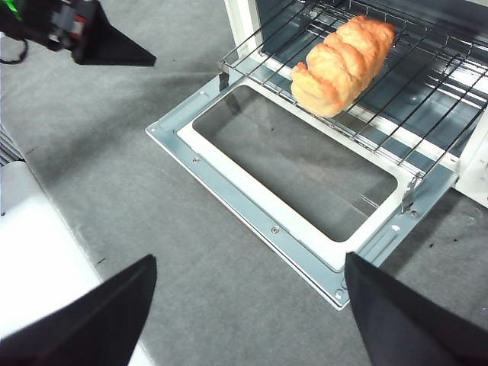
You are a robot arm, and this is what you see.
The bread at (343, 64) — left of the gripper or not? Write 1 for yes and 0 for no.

0

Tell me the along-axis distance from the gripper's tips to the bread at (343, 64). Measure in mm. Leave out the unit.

206

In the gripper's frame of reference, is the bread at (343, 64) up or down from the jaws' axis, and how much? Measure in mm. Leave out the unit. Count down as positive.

-59

